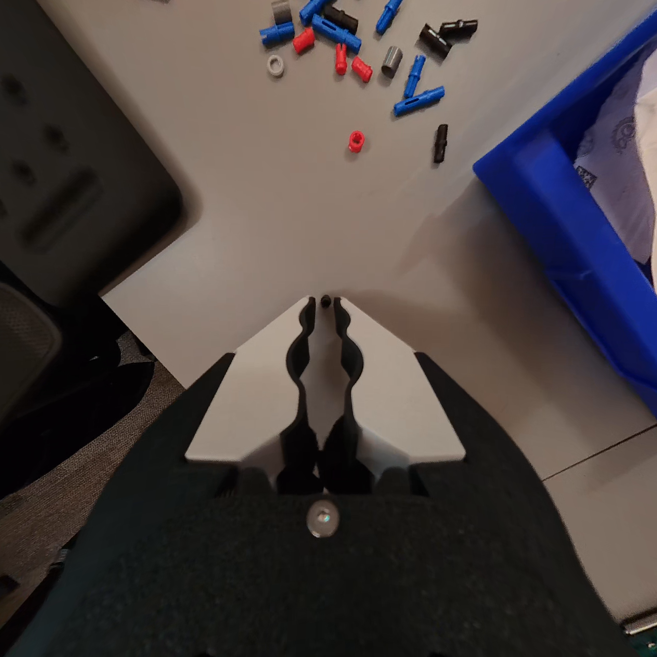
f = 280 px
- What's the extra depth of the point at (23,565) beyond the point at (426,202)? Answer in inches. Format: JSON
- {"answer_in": 40.8}
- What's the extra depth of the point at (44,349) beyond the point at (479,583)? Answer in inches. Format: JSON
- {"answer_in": 6.2}
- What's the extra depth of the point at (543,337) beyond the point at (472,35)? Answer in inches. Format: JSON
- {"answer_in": 1.6}
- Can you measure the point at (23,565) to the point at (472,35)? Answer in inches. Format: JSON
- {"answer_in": 82.4}
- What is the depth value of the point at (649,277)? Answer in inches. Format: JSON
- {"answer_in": 5.2}
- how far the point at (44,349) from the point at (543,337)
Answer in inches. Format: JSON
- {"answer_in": 13.4}
